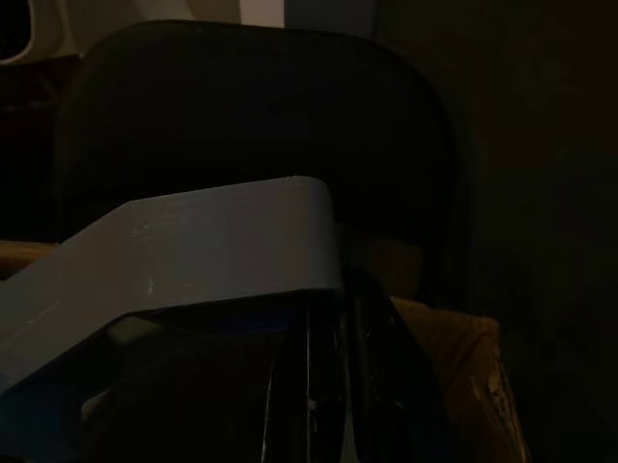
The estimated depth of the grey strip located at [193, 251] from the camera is 8 cm.
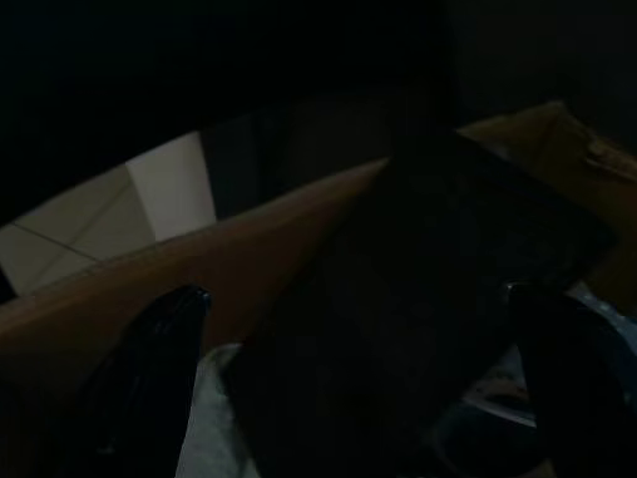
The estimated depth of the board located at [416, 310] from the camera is 25 cm.
